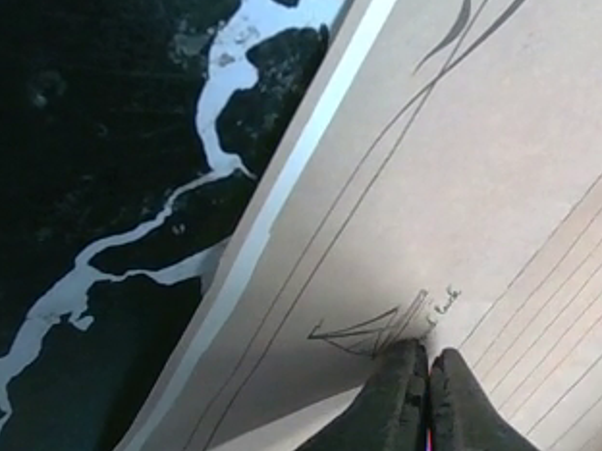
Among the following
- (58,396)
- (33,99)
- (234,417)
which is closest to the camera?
(33,99)

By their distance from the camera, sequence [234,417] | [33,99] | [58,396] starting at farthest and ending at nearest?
1. [234,417]
2. [58,396]
3. [33,99]

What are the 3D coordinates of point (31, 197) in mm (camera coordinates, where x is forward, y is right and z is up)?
(80, -24, 2)

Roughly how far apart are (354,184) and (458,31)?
0.89 inches

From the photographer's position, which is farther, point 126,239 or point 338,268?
point 338,268

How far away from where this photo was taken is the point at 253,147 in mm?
89

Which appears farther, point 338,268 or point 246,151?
point 338,268

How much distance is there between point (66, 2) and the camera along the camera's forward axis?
6.7 cm

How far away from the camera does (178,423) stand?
0.124 m

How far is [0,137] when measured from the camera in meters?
0.073

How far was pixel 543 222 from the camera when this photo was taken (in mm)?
138

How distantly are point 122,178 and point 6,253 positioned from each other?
0.013 m

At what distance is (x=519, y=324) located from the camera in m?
0.166

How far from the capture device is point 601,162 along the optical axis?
0.436 feet

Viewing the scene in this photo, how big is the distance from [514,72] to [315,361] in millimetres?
55

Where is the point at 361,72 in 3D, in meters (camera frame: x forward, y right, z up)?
(0.089, 0.007, 0.016)

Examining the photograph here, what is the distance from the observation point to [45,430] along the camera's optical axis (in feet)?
0.353

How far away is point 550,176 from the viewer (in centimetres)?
12.8

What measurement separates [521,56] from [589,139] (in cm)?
3.0

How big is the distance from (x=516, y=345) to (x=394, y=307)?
2.08 inches

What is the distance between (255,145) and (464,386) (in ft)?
0.159

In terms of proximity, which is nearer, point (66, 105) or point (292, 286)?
point (66, 105)

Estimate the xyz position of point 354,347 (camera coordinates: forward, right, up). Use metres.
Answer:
(0.135, 0.009, -0.020)
